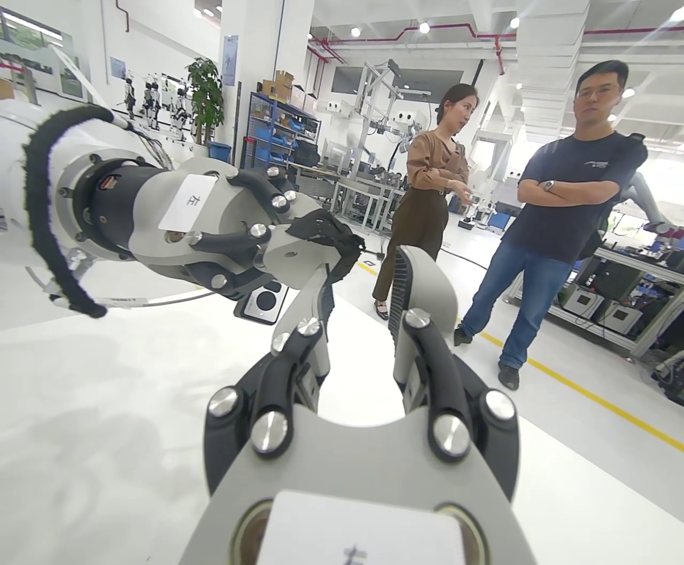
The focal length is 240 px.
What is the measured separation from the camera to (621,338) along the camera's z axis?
2283mm

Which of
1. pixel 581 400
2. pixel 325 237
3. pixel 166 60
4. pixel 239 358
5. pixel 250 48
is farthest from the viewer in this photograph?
pixel 166 60

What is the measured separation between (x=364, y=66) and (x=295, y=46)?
4.610ft

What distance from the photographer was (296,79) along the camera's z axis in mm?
4280

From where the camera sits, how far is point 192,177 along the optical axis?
142 millimetres

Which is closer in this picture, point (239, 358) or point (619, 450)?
point (239, 358)

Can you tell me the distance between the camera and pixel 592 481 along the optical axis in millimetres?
320

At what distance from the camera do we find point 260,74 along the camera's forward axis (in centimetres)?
405.9

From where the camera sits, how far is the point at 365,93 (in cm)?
393.2

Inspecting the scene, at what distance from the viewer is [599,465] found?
3.748 feet

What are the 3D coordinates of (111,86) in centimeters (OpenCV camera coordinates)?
(-449.0, -317.4, 424.2)

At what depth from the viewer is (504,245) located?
1483mm

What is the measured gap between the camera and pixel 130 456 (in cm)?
21.0

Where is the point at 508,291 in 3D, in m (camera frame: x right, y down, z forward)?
(1.775, 0.329, 2.874)

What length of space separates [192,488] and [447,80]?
6127 mm

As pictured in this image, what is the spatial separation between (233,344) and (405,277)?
34.7 centimetres

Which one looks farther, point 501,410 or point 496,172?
point 496,172

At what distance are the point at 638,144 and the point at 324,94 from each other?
6448mm

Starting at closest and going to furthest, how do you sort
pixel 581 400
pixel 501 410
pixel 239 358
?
pixel 501 410 → pixel 239 358 → pixel 581 400

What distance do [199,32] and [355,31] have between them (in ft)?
9.963

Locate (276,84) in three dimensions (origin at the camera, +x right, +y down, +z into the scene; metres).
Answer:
(-1.473, -3.078, 4.076)

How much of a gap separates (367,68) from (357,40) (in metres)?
2.454

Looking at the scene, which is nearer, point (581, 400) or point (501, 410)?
point (501, 410)
